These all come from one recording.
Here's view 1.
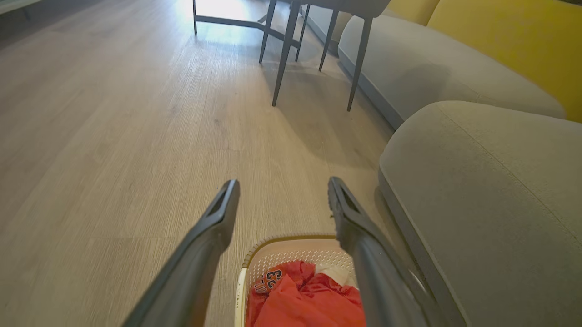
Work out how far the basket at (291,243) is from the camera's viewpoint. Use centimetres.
41.2 centimeters
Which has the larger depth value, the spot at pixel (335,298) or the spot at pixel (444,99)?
The spot at pixel (444,99)
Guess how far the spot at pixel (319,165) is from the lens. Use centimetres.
78.9 centimeters
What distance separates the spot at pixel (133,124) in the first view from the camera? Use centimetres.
77.7 centimeters
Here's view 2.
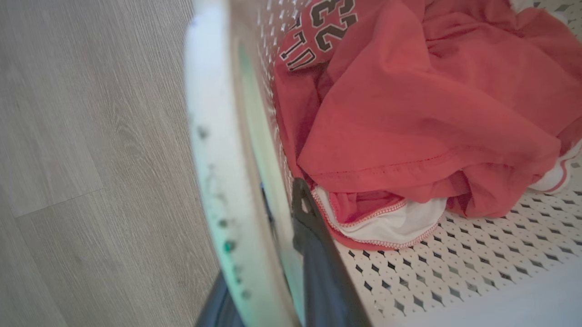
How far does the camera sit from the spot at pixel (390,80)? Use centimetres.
11.3 centimeters
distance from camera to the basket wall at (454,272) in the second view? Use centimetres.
14.9 centimeters
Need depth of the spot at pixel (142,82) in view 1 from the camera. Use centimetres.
97.5 centimeters
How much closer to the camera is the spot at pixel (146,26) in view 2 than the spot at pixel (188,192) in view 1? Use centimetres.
25.4 centimeters
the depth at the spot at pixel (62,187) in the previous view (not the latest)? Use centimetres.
55.6 centimeters
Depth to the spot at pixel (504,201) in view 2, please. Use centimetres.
16.4 centimeters
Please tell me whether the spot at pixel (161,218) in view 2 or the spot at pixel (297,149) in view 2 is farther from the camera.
The spot at pixel (161,218) in view 2
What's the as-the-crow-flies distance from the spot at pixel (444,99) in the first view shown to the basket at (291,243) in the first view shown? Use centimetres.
74.2 centimeters
